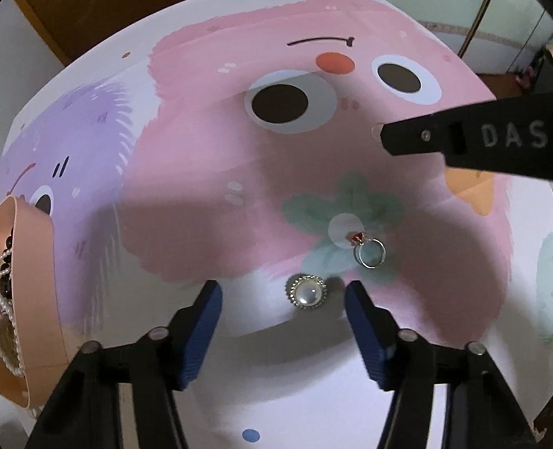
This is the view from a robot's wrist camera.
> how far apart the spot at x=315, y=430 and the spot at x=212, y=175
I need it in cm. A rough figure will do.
~17 cm.
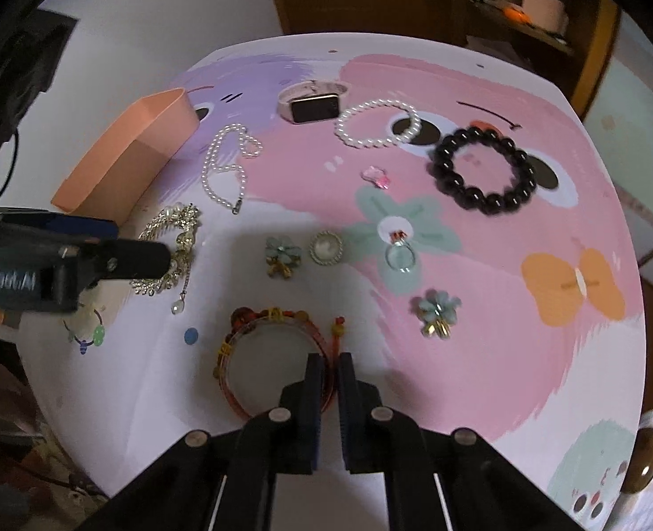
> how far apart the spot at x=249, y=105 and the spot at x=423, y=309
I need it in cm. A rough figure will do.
~26 cm.
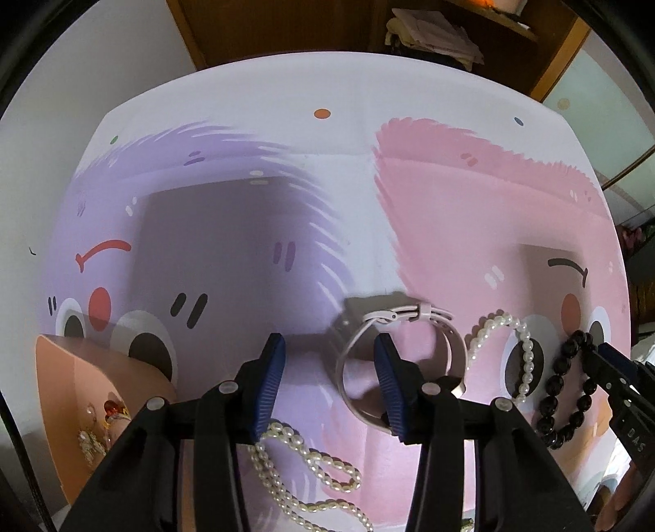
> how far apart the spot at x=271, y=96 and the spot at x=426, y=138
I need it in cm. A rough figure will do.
~13 cm.
